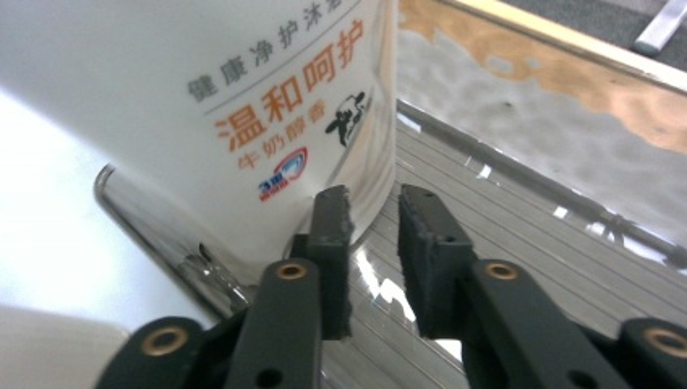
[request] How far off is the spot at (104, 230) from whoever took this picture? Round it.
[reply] 20 centimetres
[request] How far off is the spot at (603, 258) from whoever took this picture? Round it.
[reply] 17 centimetres
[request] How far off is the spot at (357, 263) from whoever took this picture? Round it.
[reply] 18 centimetres
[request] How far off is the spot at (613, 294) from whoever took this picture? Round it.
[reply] 16 centimetres
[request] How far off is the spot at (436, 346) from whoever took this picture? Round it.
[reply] 16 centimetres
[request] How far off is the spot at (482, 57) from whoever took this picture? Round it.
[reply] 16 centimetres
